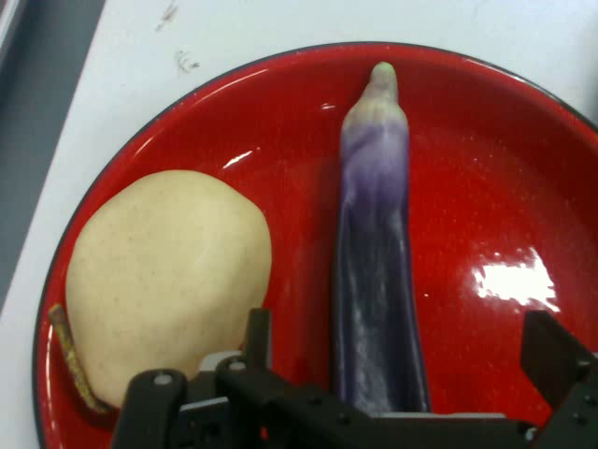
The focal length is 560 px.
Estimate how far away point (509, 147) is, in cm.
24.7
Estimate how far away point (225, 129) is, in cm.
26.8
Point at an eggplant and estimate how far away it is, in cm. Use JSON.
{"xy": [376, 253], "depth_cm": 21.9}
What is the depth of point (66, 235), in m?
0.229
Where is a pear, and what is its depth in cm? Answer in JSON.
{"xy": [168, 280], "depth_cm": 19.6}
